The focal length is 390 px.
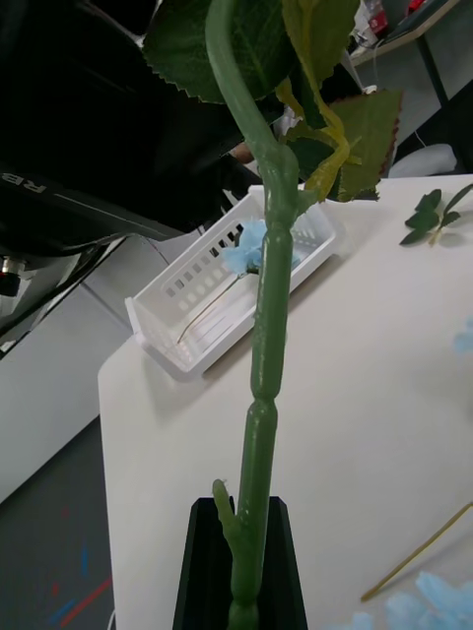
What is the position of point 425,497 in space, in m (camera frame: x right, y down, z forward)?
(0.152, 0.142, 0.300)

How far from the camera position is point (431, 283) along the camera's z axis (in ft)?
1.517

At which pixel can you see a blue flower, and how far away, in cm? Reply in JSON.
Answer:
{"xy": [247, 246], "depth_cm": 63.5}

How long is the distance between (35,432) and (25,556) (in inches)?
28.36

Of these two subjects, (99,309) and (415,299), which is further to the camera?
(99,309)

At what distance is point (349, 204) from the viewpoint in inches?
29.61

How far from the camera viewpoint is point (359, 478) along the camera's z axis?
34.5 centimetres

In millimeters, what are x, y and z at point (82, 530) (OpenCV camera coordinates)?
(-721, 1036, 1855)

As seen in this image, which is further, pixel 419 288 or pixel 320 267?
pixel 320 267

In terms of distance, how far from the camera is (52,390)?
243.2cm

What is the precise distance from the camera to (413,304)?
0.457m

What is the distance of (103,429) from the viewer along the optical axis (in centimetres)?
71.2

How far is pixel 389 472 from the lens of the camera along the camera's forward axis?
1.090 feet

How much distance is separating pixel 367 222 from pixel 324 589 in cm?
54.5

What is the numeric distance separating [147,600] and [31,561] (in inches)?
79.67

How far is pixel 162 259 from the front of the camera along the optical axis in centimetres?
238.3

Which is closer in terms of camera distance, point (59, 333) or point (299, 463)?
point (299, 463)

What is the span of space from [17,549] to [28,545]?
0.103 metres
